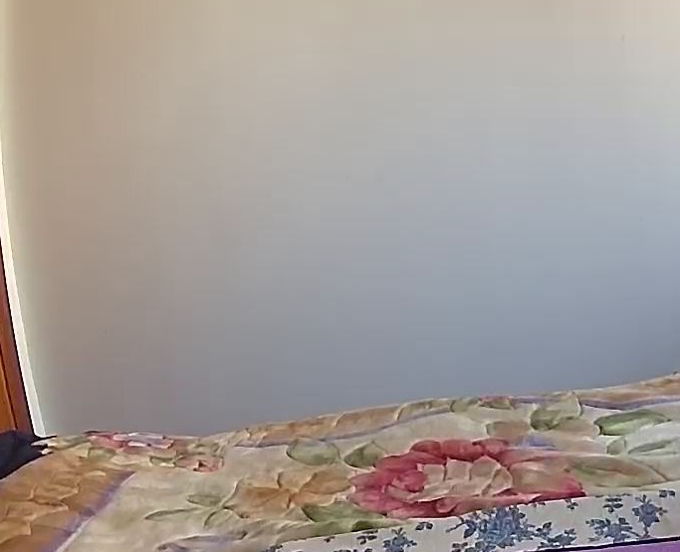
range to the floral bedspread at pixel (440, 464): 3 ft
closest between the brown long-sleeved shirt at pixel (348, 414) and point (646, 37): not in view
